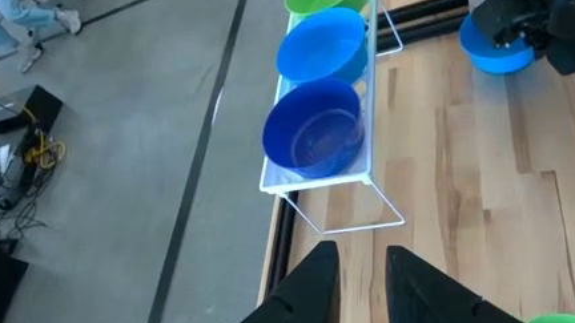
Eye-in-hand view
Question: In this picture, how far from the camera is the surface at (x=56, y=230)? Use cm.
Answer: ~252.1 cm

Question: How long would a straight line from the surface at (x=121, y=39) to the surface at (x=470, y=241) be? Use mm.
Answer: ~3403 mm

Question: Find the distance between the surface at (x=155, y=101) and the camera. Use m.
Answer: ~2.718 m

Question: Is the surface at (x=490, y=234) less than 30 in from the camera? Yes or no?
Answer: yes

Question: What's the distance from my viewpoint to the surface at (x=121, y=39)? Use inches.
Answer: ~134.2 in

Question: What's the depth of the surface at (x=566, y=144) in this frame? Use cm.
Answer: ~50.5 cm

